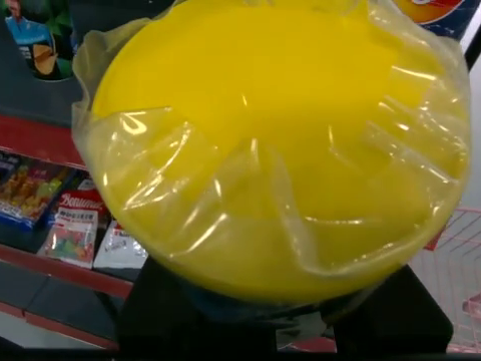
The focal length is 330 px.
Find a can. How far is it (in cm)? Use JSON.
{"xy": [40, 26], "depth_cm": 34.0}
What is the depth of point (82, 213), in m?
0.711
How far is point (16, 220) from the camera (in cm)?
71.9
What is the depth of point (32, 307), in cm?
102.5
